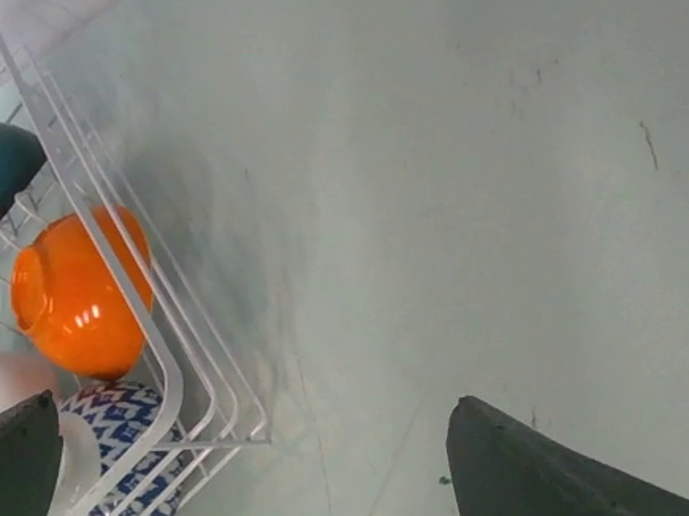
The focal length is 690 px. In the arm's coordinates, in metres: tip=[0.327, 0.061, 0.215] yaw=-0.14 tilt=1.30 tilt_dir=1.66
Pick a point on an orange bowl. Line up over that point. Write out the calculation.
Orange bowl: pixel (81, 293)
Going straight down, the gripper lands at: (538, 486)
Offset right in the image ~ -0.220 m
Offset up in the image ~ 0.119 m
Image right, in the arm's axes = (cos(yaw), sin(yaw)) = (cos(-0.14), sin(-0.14)) = (0.990, -0.140)
Image up, in the arm's axes = (-sin(yaw), cos(yaw)) = (0.140, 0.990)
Move = offset right * image right + offset up * image up = -0.220 * (0.990, -0.140) + 0.119 * (0.140, 0.990) = (-0.201, 0.149) m
New position = tip + move = (0.327, 0.061) + (-0.201, 0.149) = (0.126, 0.210) m
Length of the move = sqrt((-0.201)**2 + 0.149**2) = 0.250 m
Already lined up (within 0.02 m)? 0.250 >= 0.02, so no
